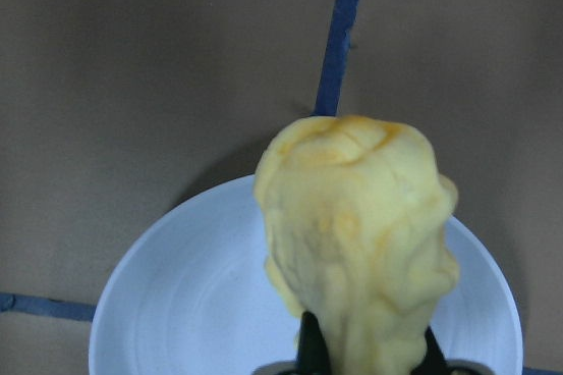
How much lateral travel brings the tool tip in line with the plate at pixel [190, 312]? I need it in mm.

80 left

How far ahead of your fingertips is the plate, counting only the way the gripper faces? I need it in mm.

73

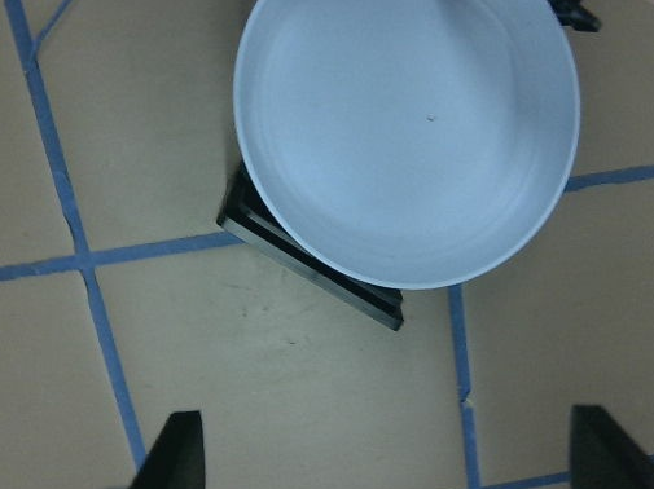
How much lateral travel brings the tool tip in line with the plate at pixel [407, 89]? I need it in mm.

29 right

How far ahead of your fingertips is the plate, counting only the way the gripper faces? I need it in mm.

208

